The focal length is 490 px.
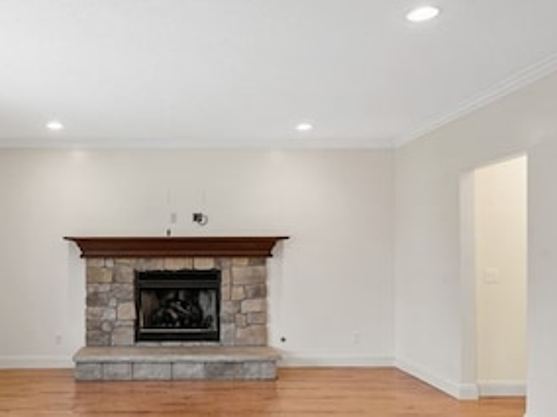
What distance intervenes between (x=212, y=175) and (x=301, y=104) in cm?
154

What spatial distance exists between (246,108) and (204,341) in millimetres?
2608

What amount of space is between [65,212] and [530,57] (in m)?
4.27

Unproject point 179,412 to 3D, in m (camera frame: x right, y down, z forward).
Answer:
(-0.81, 1.64, 3.66)

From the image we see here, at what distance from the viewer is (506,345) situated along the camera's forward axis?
469cm

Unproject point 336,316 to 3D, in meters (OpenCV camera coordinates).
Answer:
(0.57, 1.23, 5.58)

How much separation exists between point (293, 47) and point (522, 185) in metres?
2.70

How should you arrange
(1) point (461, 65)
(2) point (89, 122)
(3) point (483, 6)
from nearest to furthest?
1. (3) point (483, 6)
2. (1) point (461, 65)
3. (2) point (89, 122)

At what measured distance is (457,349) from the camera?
4561 mm

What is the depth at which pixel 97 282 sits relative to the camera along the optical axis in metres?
5.05

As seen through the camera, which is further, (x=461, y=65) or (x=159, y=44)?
(x=461, y=65)

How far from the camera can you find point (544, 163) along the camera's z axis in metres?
3.78

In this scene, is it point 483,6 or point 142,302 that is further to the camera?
point 142,302

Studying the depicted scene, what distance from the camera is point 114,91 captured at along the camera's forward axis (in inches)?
143

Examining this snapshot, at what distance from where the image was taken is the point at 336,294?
18.4ft

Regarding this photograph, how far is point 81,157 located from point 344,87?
2914 mm

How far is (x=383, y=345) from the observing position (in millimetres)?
5645

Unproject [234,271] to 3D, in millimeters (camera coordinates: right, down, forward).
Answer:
(-548, 724, 5425)

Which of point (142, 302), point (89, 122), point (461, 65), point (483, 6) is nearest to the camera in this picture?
point (483, 6)

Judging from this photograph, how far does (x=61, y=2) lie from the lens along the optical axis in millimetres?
2329

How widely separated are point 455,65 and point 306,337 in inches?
122

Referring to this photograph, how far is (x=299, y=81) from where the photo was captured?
3744mm

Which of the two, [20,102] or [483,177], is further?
[483,177]
